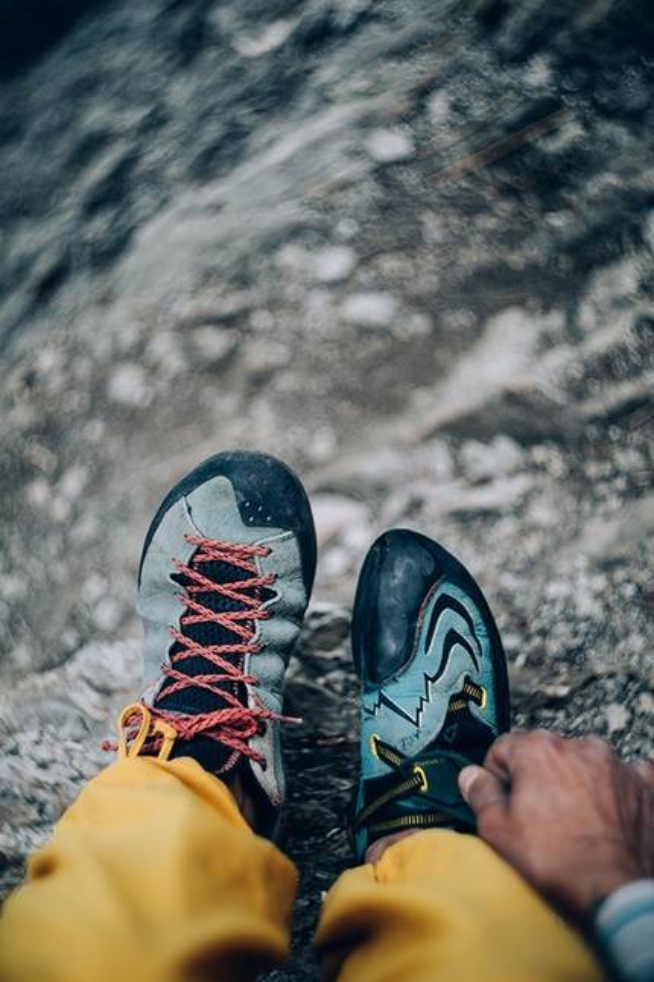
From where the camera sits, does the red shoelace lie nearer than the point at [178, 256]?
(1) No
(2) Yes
(2)
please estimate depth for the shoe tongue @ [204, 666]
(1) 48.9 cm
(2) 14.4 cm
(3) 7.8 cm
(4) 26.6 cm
(1)
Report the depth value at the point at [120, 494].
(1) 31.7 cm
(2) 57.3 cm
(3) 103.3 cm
(2)
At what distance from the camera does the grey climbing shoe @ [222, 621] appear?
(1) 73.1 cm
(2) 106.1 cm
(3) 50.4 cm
(3)
